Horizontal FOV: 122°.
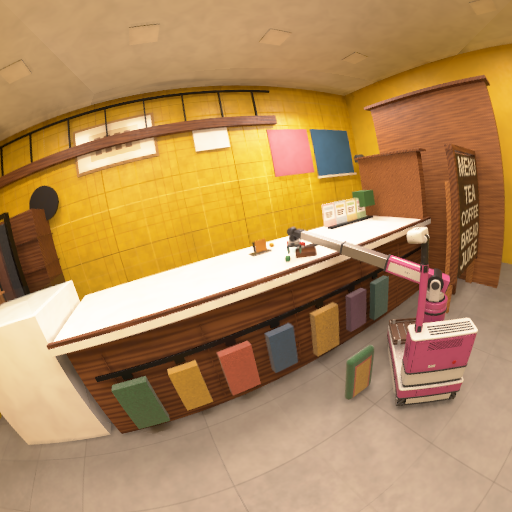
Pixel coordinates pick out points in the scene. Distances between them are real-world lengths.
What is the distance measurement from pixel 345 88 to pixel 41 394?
7.33 metres

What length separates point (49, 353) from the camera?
1.18m

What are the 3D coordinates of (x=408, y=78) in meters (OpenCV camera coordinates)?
(3.196, -3.720, 3.312)

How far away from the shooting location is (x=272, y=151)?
14.691 ft

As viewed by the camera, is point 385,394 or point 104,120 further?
point 104,120

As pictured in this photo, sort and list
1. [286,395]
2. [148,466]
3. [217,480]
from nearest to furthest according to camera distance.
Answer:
[217,480] < [148,466] < [286,395]

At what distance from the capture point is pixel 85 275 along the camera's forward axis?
3.43 metres

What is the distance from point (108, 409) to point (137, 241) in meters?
2.91

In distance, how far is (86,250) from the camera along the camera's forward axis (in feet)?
11.10

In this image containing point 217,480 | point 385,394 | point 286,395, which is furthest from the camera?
point 286,395

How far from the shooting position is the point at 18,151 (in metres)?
2.45

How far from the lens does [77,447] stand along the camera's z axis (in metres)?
1.22

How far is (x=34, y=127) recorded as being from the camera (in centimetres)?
250.2

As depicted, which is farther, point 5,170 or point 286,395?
point 5,170

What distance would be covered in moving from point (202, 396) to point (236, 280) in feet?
3.12

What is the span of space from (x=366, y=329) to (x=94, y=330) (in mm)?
2641

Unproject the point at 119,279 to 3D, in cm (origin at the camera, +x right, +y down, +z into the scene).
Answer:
(-238.7, 41.1, 371.1)

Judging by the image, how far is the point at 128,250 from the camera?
3712 millimetres

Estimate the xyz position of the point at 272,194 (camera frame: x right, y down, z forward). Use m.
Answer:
(0.329, -1.227, 4.668)

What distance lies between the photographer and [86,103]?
2.79m

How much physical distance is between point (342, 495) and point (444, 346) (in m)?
1.11

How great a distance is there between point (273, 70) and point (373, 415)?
5.12m

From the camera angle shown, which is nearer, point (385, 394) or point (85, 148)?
point (385, 394)
